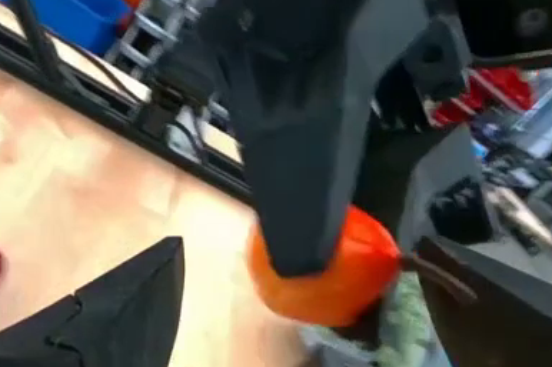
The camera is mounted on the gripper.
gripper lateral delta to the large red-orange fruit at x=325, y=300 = 0.5 cm to the right.
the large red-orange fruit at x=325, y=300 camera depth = 9.9 cm.
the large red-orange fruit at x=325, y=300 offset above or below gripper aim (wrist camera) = 0.4 cm down.
